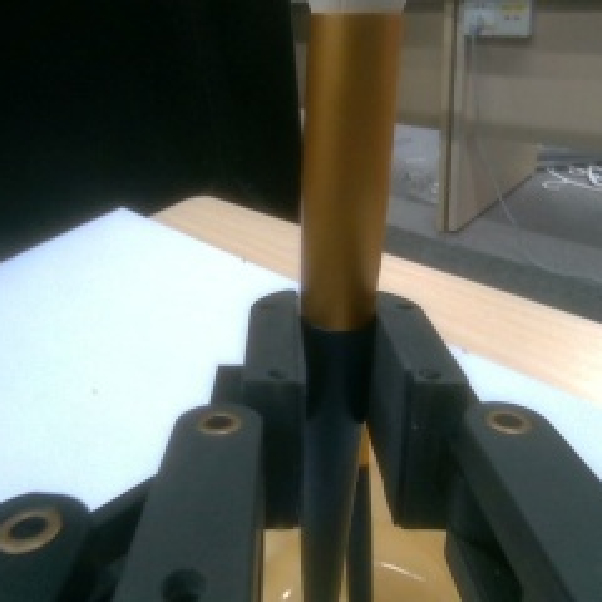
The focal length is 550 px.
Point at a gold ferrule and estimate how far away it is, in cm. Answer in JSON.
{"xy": [357, 38], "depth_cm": 7.5}
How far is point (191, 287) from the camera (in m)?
0.430
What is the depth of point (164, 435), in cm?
30.5
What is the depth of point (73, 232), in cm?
54.0
